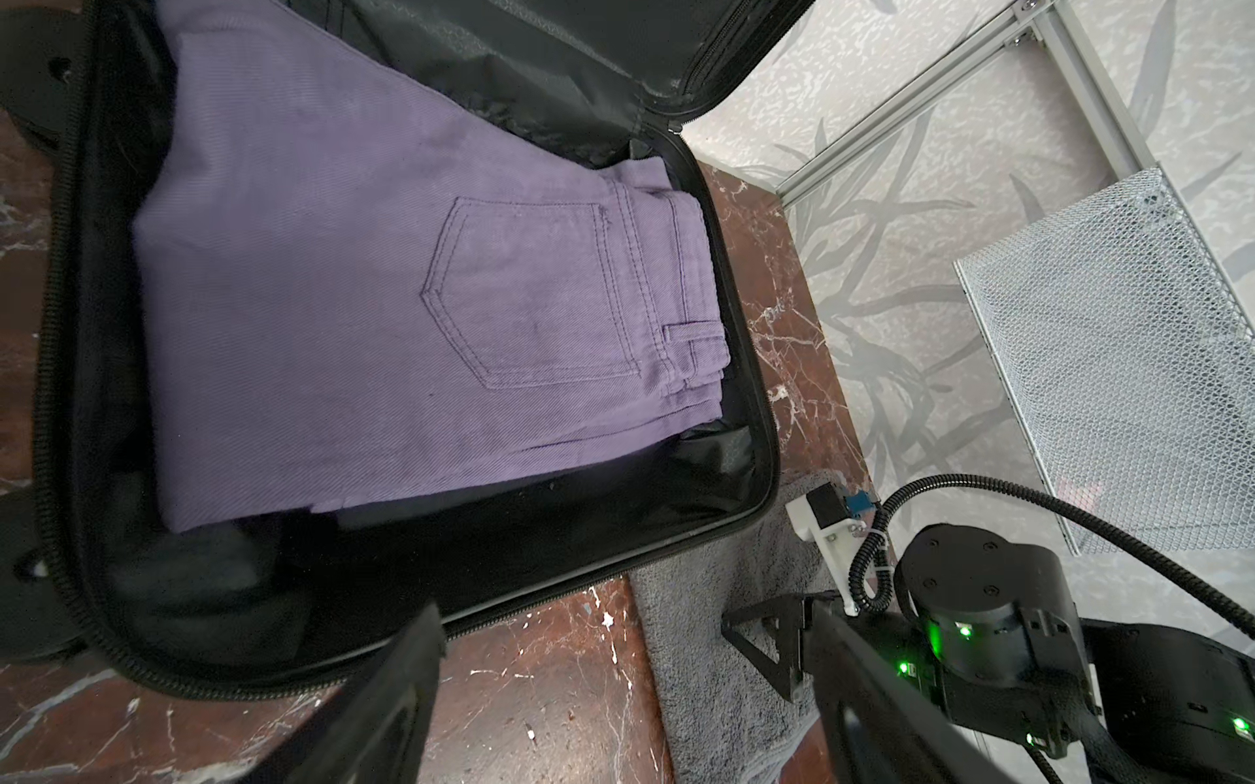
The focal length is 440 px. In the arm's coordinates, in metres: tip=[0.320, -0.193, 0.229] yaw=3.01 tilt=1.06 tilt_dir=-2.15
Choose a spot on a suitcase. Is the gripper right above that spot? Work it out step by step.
Suitcase: pixel (590, 77)
Spot straight below the gripper: (427, 629)
Offset right in the image ≈ 0.045 m
Offset up in the image ≈ 0.352 m
Image right, in the arm's axes = (cos(yaw), sin(yaw)) = (cos(3.01), sin(3.01)) = (-0.991, 0.131)
Image up, in the arm's axes = (-sin(yaw), cos(yaw)) = (-0.131, -0.991)
Move = offset right * image right + offset up * image up = 0.045 * (-0.991, 0.131) + 0.352 * (-0.131, -0.991) = (-0.091, -0.343) m
Goal = tip + move = (0.320, -0.193) + (-0.091, -0.343) = (0.229, -0.536) m
Length of the move = sqrt((-0.091)^2 + (-0.343)^2) = 0.355 m
Lined up (within 0.02 m)? 0.355 >= 0.02, so no
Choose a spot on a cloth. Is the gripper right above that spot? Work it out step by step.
Cloth: pixel (734, 728)
Spot straight below the gripper: (427, 629)
Offset right in the image ≈ 0.281 m
Offset up in the image ≈ -0.080 m
Image right, in the arm's axes = (cos(yaw), sin(yaw)) = (cos(3.01), sin(3.01)) = (-0.991, 0.131)
Image up, in the arm's axes = (-sin(yaw), cos(yaw)) = (-0.131, -0.991)
Move = offset right * image right + offset up * image up = 0.281 * (-0.991, 0.131) + (-0.080) * (-0.131, -0.991) = (-0.268, 0.116) m
Goal = tip + move = (0.320, -0.193) + (-0.268, 0.116) = (0.052, -0.077) m
Length of the move = sqrt((-0.268)^2 + 0.116^2) = 0.292 m
Lined up (within 0.02 m)? 0.292 >= 0.02, so no
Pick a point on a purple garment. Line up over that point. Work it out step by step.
Purple garment: pixel (433, 308)
Spot straight below the gripper: (427, 629)
Offset right in the image ≈ -0.022 m
Offset up in the image ≈ 0.153 m
Image right, in the arm's axes = (cos(yaw), sin(yaw)) = (cos(3.01), sin(3.01)) = (-0.991, 0.131)
Image up, in the arm's axes = (-sin(yaw), cos(yaw)) = (-0.131, -0.991)
Move = offset right * image right + offset up * image up = -0.022 * (-0.991, 0.131) + 0.153 * (-0.131, -0.991) = (0.002, -0.155) m
Goal = tip + move = (0.320, -0.193) + (0.002, -0.155) = (0.322, -0.348) m
Length of the move = sqrt(0.002^2 + (-0.155)^2) = 0.155 m
Lined up before moving (within 0.02 m)? 0.155 >= 0.02, so no
